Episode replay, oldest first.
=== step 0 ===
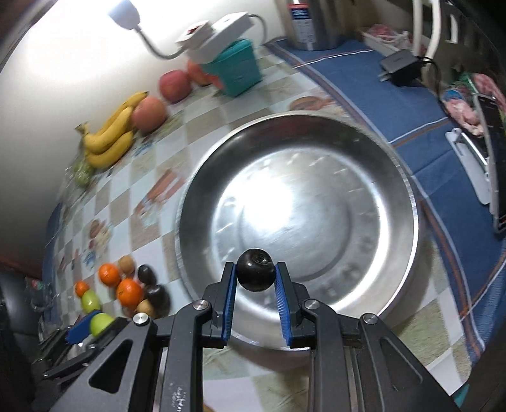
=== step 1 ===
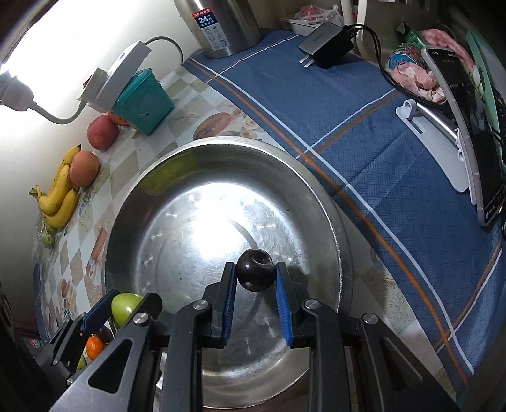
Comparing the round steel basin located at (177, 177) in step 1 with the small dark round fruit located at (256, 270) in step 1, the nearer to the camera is the small dark round fruit.
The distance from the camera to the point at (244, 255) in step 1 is 11.7 centimetres.
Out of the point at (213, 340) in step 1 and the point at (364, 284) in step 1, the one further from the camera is the point at (364, 284) in step 1.
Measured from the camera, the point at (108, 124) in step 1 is 29.1 centimetres away.
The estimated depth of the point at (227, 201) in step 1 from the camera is 17.5 centimetres.
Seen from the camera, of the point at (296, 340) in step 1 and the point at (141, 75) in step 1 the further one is the point at (141, 75) in step 1.
